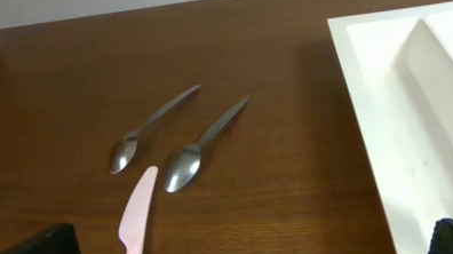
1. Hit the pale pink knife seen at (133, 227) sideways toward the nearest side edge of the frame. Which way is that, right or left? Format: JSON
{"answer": "left"}
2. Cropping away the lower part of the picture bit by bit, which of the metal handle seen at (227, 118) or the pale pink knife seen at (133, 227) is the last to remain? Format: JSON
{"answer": "the metal handle"}
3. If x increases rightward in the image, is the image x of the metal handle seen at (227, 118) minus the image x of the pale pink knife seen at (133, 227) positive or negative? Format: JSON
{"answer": "positive"}
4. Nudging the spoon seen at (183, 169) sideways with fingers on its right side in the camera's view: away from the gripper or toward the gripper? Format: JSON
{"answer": "away from the gripper"}
